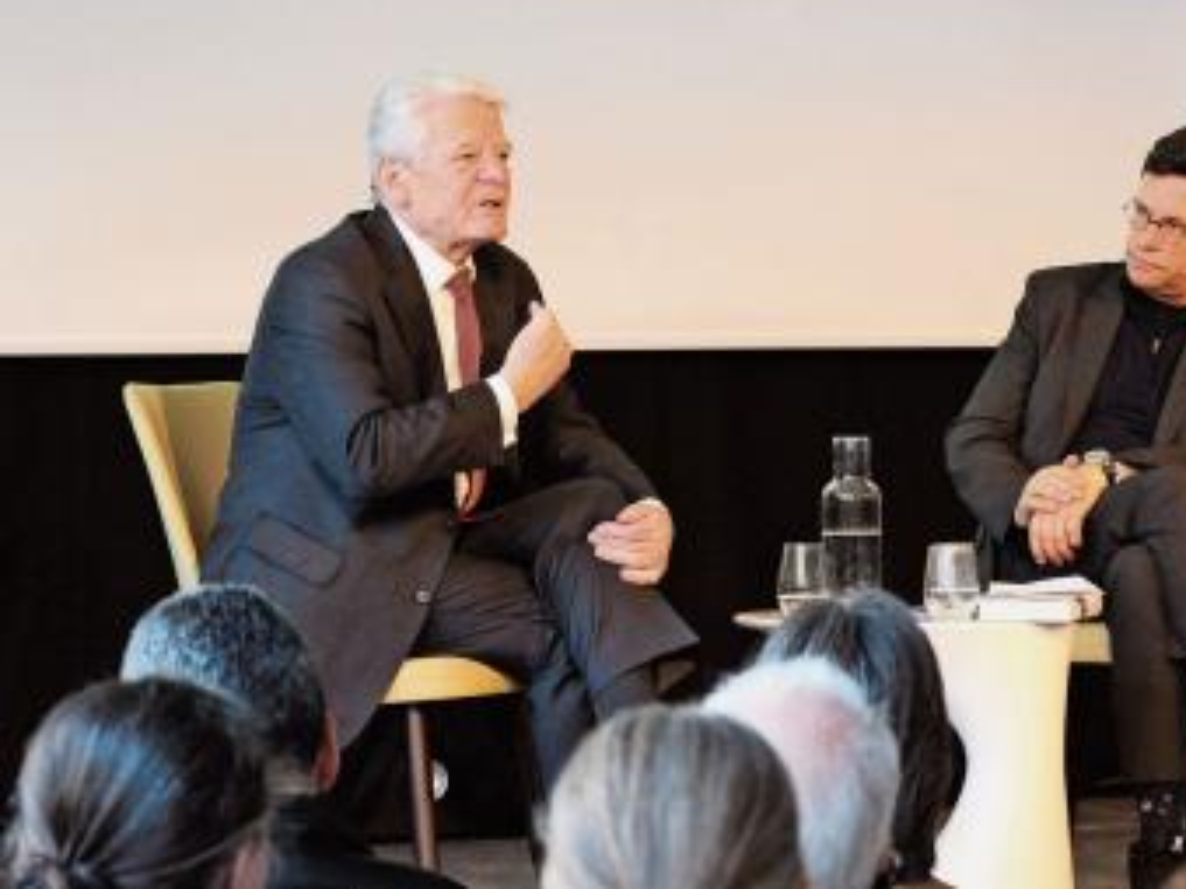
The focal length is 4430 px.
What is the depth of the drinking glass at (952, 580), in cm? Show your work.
Edges: (952, 541), (952, 619)
Physical span ≈ 11.1 cm
Span in the image = 619 - 541 = 78 px
Distance = focal length × physical span / span in the image = 4430 × 11.1 / 78 = 630.4 cm
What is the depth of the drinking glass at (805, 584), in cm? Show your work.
Edges: (789, 541), (789, 616)
Physical span ≈ 10.8 cm
Span in the image = 616 - 541 = 75 px
Distance = focal length × physical span / span in the image = 4430 × 10.8 / 75 = 637.9 cm
